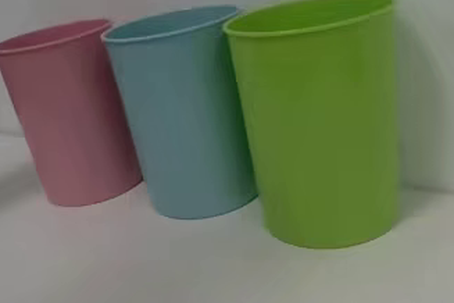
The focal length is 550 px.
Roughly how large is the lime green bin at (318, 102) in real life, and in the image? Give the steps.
Actual span ≈ 25.0 cm
Edge pixels: (306, 0), (357, 242)
Span in the image = √((357 - 306)² + (242 - 0)²) = 247 px
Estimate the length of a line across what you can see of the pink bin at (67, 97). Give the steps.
Actual span ≈ 26.0 cm
Edge pixels: (50, 28), (93, 202)
Span in the image = √((93 - 50)² + (202 - 28)²) = 179 px
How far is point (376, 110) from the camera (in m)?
0.473
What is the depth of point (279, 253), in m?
0.545
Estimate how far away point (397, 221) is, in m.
0.558
